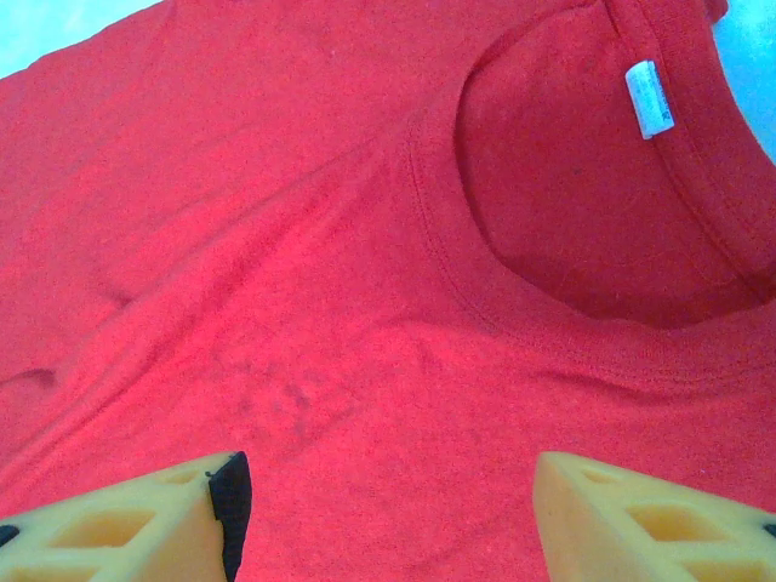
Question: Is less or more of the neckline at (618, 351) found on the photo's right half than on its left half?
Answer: More

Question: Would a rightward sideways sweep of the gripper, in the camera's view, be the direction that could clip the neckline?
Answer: Yes

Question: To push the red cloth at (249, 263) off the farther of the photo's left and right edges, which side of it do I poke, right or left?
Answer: Left

